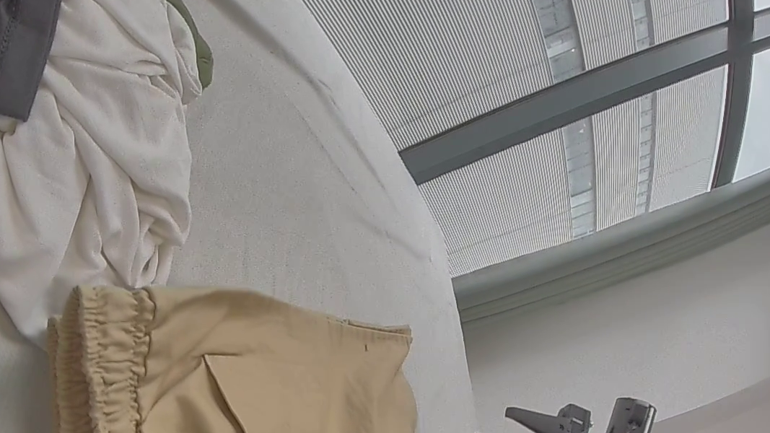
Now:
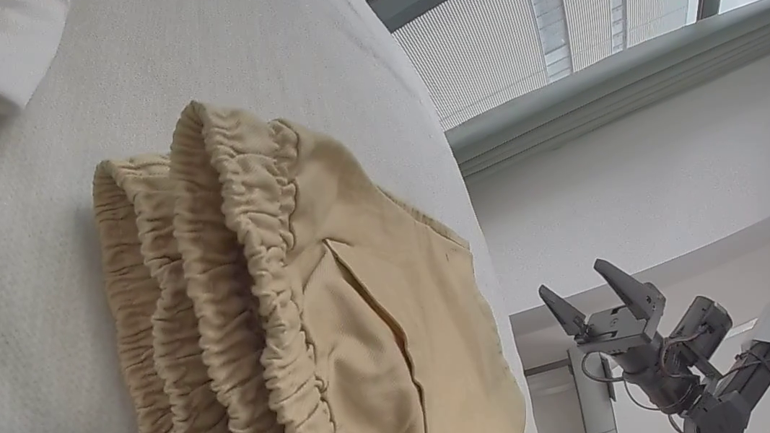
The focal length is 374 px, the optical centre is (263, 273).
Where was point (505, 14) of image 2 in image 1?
[537, 174]
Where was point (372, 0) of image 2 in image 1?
[413, 147]
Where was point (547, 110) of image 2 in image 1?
[564, 265]
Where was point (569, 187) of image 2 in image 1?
[575, 340]
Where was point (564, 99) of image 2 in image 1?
[582, 257]
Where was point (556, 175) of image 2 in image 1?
[564, 327]
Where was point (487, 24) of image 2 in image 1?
[518, 181]
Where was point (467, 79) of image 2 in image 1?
[493, 227]
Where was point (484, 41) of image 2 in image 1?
[513, 196]
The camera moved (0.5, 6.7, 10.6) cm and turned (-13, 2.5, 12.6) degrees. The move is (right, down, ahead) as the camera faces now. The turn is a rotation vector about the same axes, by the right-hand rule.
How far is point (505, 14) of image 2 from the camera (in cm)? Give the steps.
Same point in image 1: (537, 174)
Lens distortion: too large to triangulate
Depth by eye ≈ 108.7 cm
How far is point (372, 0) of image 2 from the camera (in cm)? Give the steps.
Same point in image 1: (413, 147)
Lens distortion: too large to triangulate
Depth by eye ≈ 114.4 cm
